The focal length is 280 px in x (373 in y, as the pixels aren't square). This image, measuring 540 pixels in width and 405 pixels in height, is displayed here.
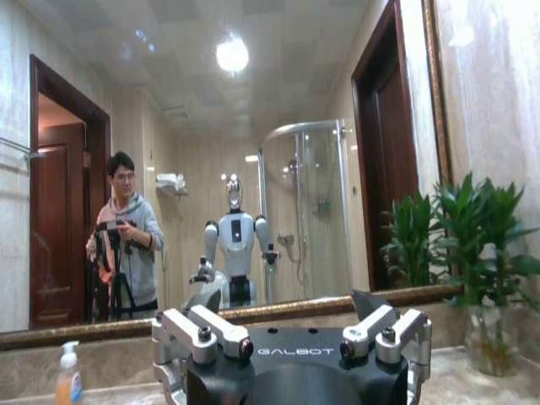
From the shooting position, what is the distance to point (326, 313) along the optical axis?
2.523 feet

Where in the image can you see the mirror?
[253, 210]

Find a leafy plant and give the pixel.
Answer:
[484, 244]
